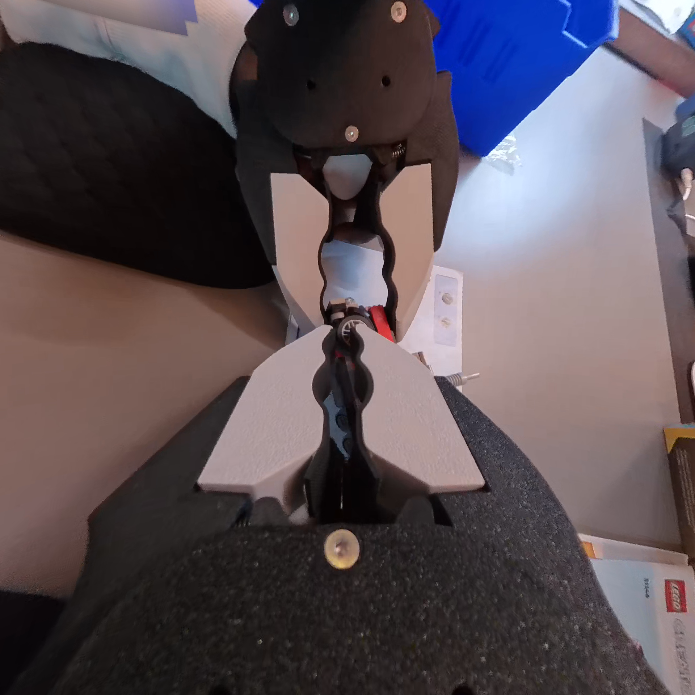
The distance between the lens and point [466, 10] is 186mm.
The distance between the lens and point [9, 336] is 144mm.
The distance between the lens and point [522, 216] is 272mm.
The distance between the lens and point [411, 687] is 37mm.
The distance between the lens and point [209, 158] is 177mm.
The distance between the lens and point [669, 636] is 201mm.
